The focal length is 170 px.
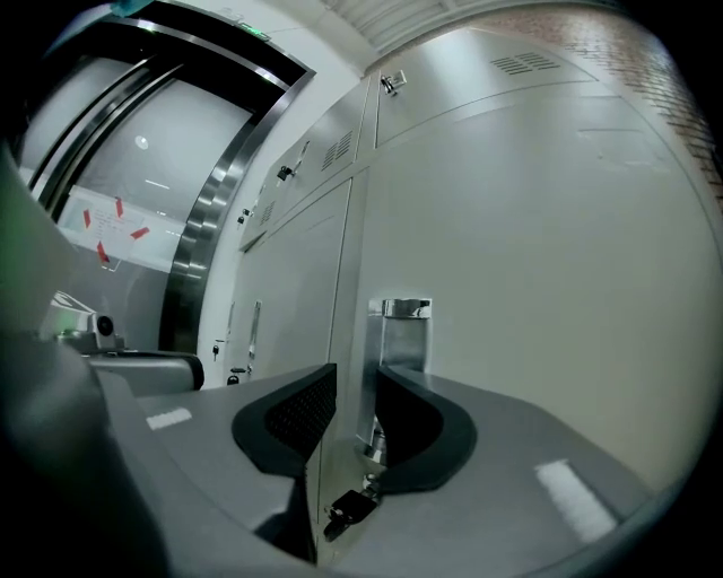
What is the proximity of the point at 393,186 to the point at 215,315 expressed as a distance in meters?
0.69

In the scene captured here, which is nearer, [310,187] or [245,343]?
[310,187]

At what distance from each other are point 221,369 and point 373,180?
736mm

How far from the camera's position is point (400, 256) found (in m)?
0.12

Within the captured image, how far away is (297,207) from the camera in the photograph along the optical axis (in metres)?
0.28

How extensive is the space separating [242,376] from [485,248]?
413mm

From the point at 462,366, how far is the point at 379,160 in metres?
0.20

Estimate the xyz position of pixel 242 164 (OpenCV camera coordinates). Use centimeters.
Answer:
(-52.5, -52.5, 58.5)

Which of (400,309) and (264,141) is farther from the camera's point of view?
(264,141)

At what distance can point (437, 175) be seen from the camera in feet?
0.36

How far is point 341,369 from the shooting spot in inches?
4.90

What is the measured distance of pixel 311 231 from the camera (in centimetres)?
21.9

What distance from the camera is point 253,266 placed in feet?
1.30

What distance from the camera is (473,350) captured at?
7.1cm

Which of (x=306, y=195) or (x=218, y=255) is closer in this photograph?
(x=306, y=195)

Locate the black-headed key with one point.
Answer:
(345, 510)

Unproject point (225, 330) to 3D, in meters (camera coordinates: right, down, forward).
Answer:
(-0.488, 0.180, 0.514)

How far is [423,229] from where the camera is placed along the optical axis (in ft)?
0.35
